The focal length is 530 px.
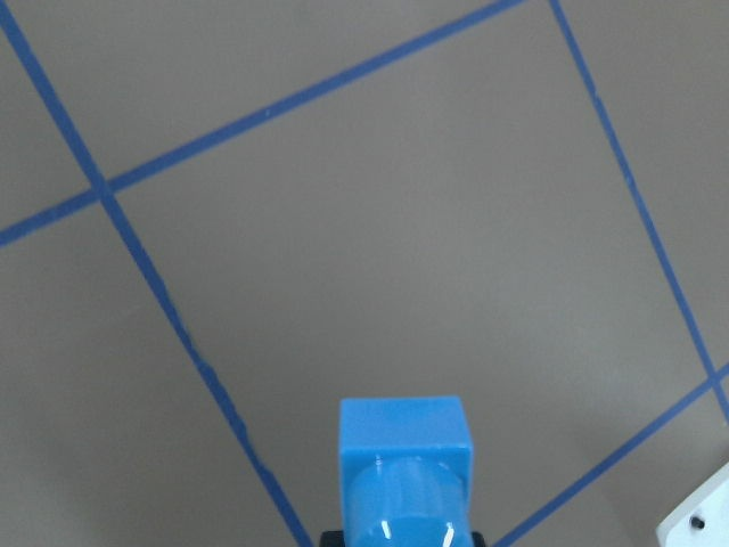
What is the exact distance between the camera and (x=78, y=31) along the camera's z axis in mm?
360

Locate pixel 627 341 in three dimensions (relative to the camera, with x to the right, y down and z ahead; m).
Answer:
(0.239, 0.059, 0.483)

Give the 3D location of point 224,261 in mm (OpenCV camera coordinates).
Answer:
(-102, -11, 387)

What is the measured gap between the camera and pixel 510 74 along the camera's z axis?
0.45 m

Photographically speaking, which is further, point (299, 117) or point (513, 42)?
point (513, 42)

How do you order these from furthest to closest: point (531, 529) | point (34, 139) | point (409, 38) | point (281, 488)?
point (531, 529), point (409, 38), point (281, 488), point (34, 139)

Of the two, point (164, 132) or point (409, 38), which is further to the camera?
point (409, 38)

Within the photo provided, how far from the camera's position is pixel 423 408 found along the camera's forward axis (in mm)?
158

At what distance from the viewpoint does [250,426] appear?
393 mm

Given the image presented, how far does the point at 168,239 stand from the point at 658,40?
0.47 m

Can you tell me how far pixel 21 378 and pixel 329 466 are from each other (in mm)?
224

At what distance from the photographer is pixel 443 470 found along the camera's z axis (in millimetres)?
142

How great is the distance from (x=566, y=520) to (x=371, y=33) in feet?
1.46

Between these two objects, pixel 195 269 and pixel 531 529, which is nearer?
pixel 195 269

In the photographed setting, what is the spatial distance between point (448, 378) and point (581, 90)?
27.9 centimetres

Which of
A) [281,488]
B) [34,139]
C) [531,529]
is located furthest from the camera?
[531,529]

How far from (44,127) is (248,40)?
15.3 centimetres

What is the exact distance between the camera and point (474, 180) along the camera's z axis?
0.44 meters

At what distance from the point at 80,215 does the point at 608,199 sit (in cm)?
43.0

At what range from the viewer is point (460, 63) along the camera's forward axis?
17.21 inches

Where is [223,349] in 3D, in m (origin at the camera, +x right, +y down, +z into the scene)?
(-0.103, 0.053, 0.387)

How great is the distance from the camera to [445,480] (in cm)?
13.9

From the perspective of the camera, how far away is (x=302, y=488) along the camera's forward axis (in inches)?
15.90
